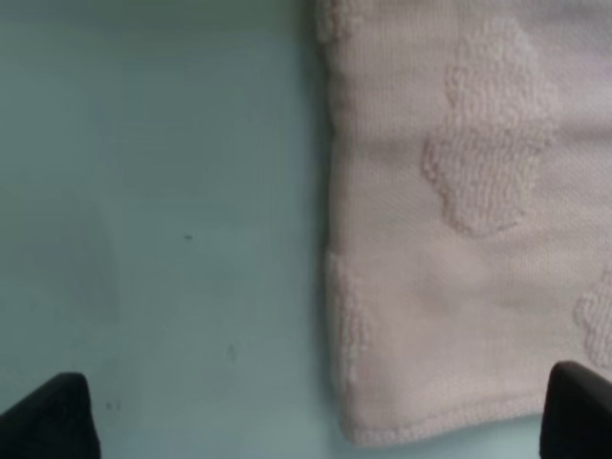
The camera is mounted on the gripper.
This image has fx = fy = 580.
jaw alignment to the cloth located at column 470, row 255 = Right 40 mm, then up 11 mm.
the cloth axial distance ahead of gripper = 33 mm.
